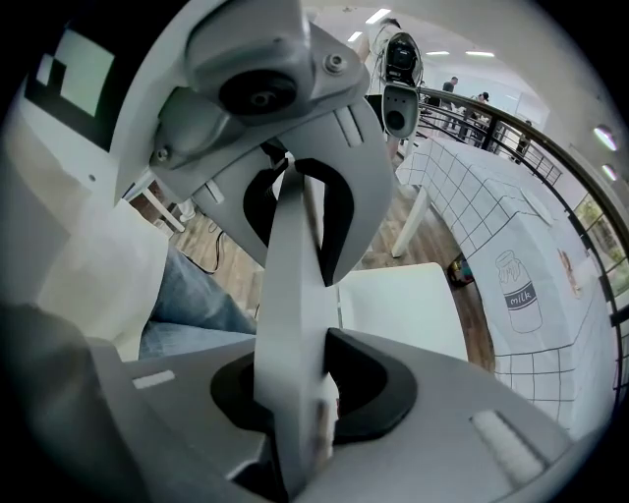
In three-dimensional space, how far apart are pixel 191,209 and pixel 378,264? Roughly is fine. Answer: Looks like 2172 mm.
For the log: distance between pixel 181,242 and pixel 242,296? Roughly is fine. Answer: My estimate is 1177 mm.
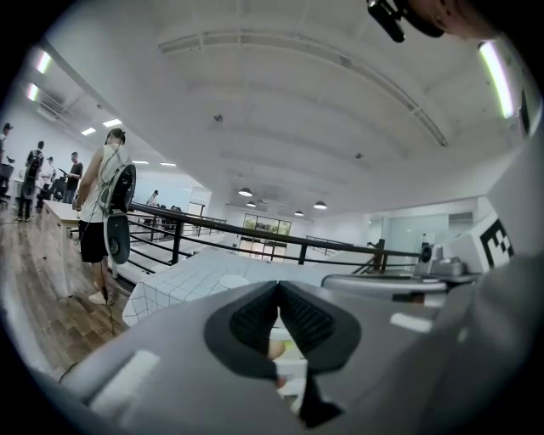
In three-dimensional space, how far apart are pixel 268,106 and pixel 209,265? Roughly is fine. Answer: Looks like 3069 mm.
For the log: distance between pixel 228,107 and pixel 225,268? Roughly is fine. Answer: My estimate is 3271 mm.
